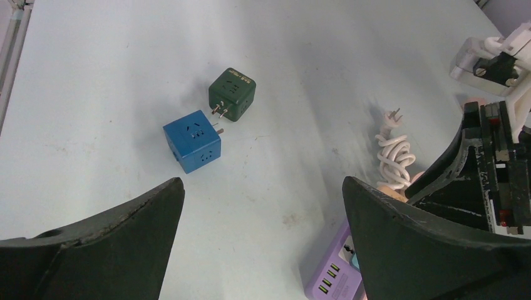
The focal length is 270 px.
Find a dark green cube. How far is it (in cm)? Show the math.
Location: (231, 90)
Edge pixels: (220, 114), (242, 73)
Size in pixels = √((242 − 220)² + (114 − 73)²) = 47 px
Actual size ≈ 7.5 cm
Depth = focal length × actual size / size in pixels = 270 × 7.5 / 47 = 43.1 cm
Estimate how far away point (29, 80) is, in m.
0.43
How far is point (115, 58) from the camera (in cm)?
47.6
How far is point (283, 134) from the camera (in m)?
0.46
